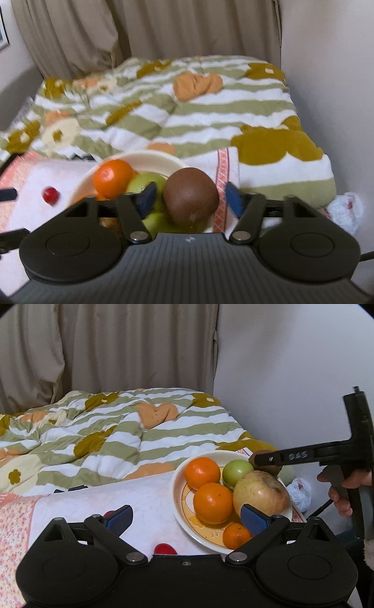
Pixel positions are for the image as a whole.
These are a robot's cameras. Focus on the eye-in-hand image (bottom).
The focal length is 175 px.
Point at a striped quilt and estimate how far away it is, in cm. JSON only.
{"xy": [112, 435], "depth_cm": 62.5}
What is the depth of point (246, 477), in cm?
20.3
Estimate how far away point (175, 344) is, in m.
1.069
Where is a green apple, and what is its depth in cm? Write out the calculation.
Pixel: (235, 472)
Edges: (224, 482), (246, 460)
Apparent size = sqrt((246 - 224)^2 + (482 - 460)^2) = 31 px
Actual size ≈ 5.1 cm
Depth = focal length * actual size / apparent size = 175 * 5.1 / 31 = 28.8 cm
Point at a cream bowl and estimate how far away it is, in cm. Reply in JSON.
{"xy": [179, 489], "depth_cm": 27.2}
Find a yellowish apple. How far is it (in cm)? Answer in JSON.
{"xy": [260, 494], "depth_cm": 18.3}
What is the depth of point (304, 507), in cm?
63.1
